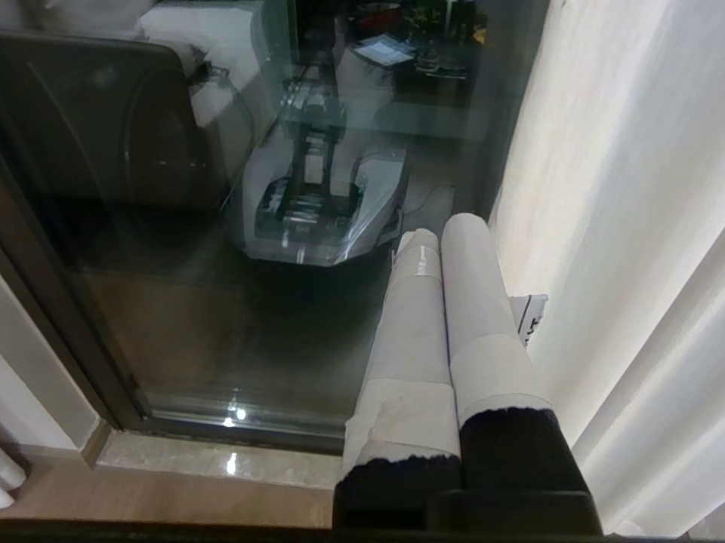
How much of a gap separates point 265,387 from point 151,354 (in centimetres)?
24.4

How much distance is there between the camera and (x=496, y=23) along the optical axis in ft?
1.575

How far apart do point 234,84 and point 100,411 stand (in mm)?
965

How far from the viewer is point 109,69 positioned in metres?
0.598

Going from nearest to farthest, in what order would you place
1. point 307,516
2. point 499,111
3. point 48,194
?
point 499,111 → point 48,194 → point 307,516

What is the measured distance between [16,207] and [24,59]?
0.848ft

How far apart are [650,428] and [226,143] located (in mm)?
710

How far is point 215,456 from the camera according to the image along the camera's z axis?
3.848ft

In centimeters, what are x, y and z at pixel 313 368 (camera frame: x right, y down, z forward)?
(-9.5, 19.7, 98.8)

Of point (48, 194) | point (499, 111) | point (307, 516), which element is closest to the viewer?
point (499, 111)

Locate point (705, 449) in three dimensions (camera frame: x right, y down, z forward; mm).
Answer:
(506, 263, 666)

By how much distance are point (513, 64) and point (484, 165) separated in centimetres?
12.7

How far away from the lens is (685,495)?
30.33 inches

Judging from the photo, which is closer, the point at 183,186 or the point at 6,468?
the point at 183,186

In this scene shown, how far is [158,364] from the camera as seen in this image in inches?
42.08

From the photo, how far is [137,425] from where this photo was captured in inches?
47.87

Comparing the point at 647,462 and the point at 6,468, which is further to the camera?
the point at 6,468

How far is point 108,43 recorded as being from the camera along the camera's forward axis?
57.5cm

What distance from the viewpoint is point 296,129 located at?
0.612 meters

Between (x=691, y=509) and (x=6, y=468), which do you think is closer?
(x=691, y=509)

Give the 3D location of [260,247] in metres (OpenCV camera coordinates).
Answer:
(-0.156, -0.036, 0.771)

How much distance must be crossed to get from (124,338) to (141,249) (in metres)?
0.283

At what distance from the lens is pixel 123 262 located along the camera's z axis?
2.783 feet
